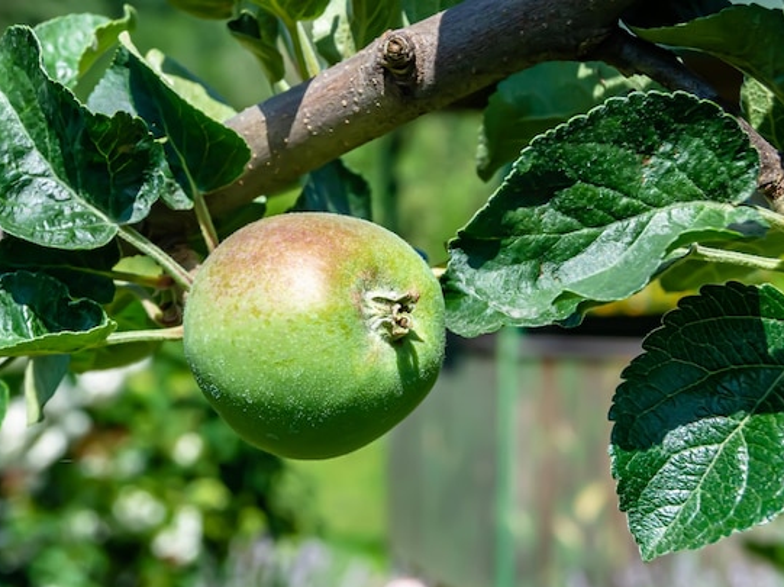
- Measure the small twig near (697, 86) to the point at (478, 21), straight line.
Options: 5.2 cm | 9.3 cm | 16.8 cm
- 5.2 cm
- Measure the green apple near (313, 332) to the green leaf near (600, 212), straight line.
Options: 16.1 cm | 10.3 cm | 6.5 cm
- 6.5 cm
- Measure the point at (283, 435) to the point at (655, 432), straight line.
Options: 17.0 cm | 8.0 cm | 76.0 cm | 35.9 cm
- 8.0 cm
